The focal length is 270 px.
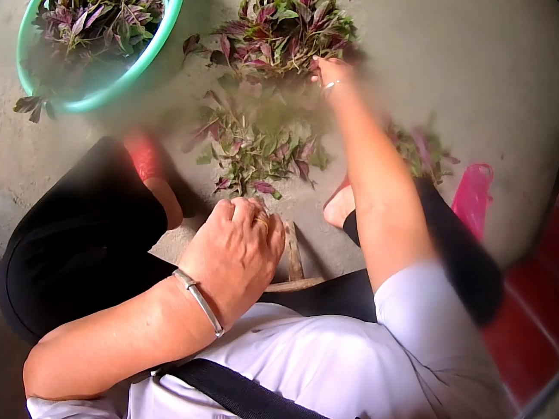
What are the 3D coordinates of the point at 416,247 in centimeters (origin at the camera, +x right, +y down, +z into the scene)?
(13.4, 3.7, 23.4)

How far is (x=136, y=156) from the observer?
1.579ft

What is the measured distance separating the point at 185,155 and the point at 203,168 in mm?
50

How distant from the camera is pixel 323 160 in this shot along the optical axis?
604 millimetres

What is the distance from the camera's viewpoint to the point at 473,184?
0.652 metres

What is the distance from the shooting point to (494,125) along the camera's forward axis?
2.077 feet

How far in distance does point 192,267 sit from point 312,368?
0.380ft

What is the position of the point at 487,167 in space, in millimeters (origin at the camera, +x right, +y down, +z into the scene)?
(709, -159, 692)

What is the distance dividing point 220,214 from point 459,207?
0.800 meters

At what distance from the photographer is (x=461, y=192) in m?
0.706

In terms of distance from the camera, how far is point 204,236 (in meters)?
0.199

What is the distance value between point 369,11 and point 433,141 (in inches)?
15.01

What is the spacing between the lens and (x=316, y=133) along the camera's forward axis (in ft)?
1.873

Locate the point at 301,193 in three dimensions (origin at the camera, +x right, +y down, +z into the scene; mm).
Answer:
(53, -38, 638)

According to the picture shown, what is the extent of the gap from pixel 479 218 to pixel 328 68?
647 mm

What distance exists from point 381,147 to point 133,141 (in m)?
0.472

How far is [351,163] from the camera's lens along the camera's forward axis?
324 mm

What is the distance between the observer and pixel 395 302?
20.9cm
